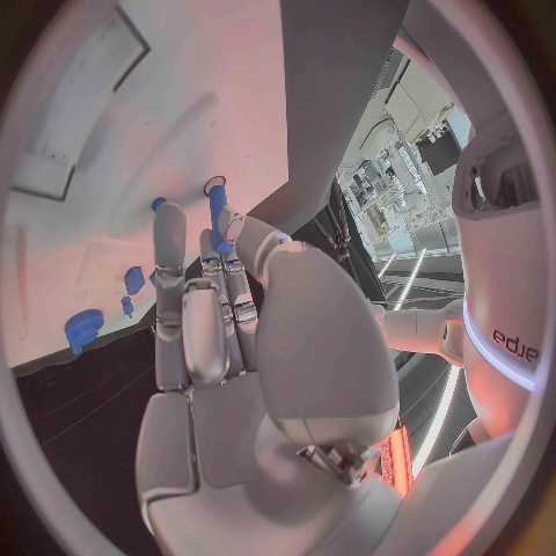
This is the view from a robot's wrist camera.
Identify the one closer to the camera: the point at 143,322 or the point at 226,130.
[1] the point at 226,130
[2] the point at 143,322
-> 1
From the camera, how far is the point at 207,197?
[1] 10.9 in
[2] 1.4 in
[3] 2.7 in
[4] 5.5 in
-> 4
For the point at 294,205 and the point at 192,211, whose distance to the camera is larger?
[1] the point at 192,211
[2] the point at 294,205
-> 2
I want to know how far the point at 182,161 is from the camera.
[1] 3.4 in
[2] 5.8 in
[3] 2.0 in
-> 1
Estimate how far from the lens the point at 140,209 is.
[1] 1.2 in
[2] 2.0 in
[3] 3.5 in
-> 3
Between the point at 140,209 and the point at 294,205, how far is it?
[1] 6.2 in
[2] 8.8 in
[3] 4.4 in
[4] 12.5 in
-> 4
